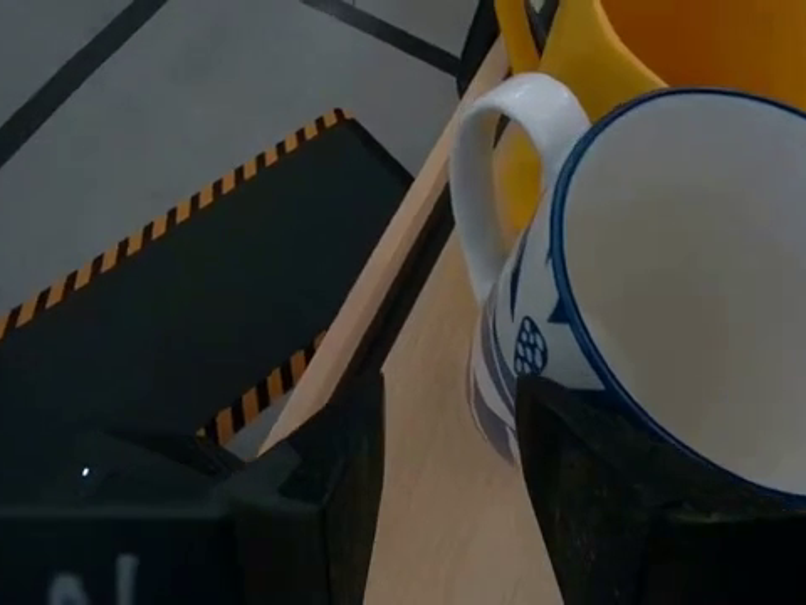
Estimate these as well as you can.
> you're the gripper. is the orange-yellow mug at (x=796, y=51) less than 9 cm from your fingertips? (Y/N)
N
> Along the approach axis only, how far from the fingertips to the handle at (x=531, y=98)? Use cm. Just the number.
2.8
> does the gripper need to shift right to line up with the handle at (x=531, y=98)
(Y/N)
Y
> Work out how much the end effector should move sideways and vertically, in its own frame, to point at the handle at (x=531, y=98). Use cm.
right: 1.6 / up: 5.8
